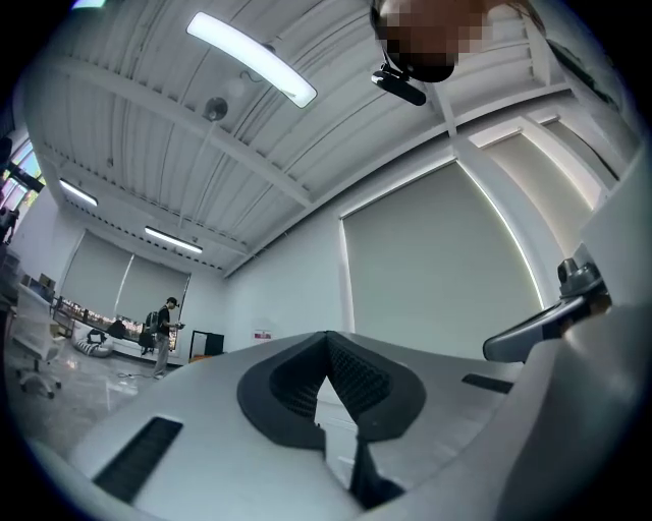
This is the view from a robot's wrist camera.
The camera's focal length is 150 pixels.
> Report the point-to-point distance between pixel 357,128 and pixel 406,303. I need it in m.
1.80
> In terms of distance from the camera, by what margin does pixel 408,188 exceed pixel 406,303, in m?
0.34
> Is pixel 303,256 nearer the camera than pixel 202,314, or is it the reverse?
pixel 303,256
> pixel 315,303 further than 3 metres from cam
No.
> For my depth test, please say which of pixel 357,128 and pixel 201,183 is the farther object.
pixel 201,183
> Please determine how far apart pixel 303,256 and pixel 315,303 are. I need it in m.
0.70
